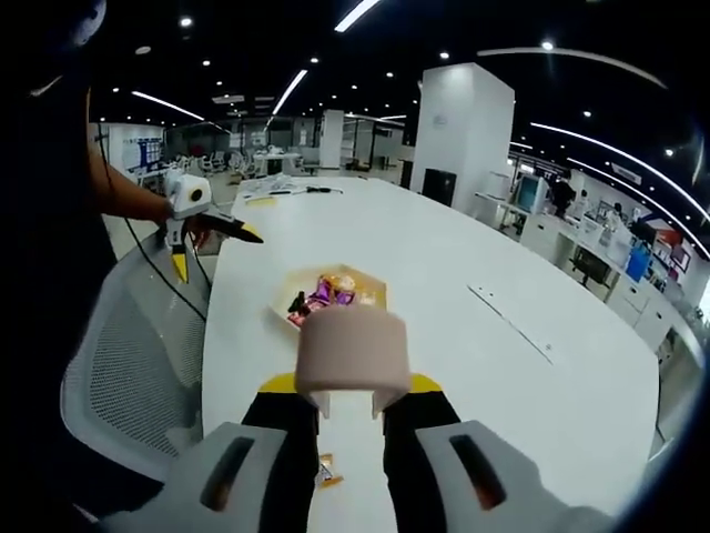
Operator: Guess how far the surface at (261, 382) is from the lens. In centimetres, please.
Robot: About 27.4 cm.
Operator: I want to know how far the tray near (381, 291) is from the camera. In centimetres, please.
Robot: About 44.2 cm.
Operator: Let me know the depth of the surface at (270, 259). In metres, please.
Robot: About 0.568 m.
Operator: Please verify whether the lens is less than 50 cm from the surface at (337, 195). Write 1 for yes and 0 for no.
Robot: 0
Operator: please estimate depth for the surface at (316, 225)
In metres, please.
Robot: About 0.801 m.
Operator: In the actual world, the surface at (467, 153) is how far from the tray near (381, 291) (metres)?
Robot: About 2.871 m.
